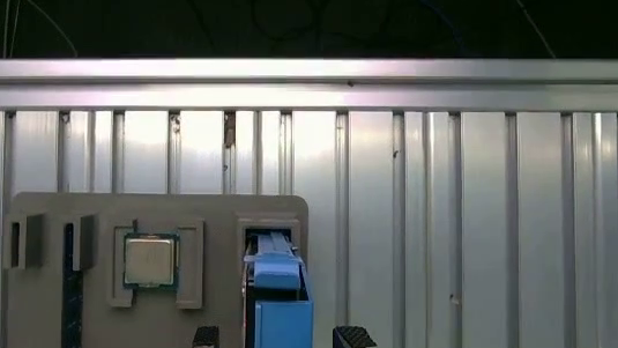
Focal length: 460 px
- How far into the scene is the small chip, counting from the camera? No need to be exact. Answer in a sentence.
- The camera is 30 cm from the small chip.
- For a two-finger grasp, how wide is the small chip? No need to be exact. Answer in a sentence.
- My estimate is 3 cm.
